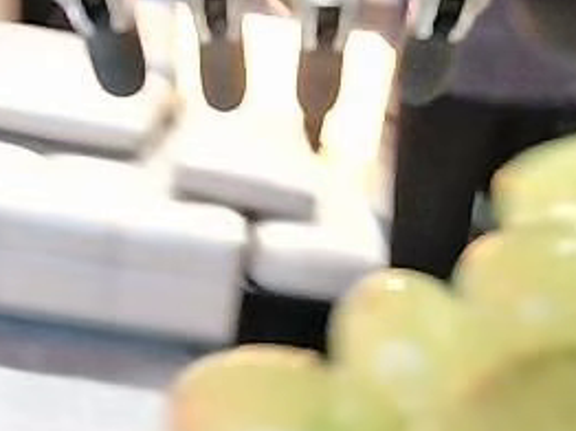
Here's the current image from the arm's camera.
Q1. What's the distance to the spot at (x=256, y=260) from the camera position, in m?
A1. 1.58

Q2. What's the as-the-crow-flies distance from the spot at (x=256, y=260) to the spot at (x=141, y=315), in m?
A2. 0.30

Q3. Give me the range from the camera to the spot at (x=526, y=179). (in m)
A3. 0.13

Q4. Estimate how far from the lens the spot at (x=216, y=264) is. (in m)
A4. 1.54

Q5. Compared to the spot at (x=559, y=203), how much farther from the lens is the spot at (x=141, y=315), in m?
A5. 1.45

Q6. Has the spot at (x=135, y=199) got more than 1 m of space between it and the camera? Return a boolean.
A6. True

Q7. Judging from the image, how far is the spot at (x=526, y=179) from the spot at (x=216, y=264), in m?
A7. 1.42

